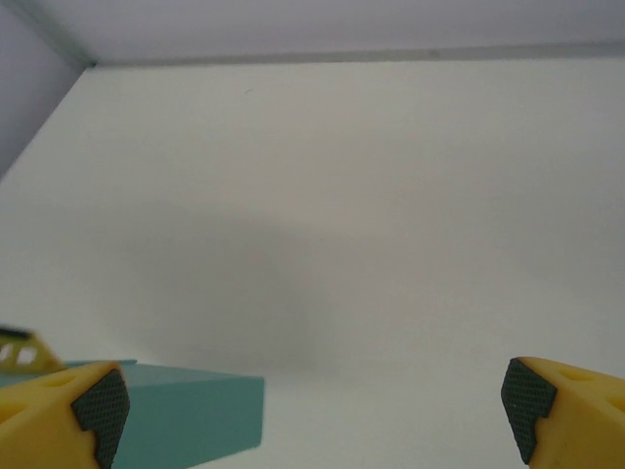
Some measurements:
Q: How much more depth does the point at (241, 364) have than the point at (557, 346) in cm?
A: 8.0 cm
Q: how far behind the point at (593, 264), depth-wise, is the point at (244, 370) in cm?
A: 6.1 cm
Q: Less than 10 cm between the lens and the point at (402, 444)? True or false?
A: False
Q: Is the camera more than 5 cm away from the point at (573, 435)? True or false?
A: True
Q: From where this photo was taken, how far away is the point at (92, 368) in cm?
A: 8.5 cm
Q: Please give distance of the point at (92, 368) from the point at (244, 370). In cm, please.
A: 27.5 cm
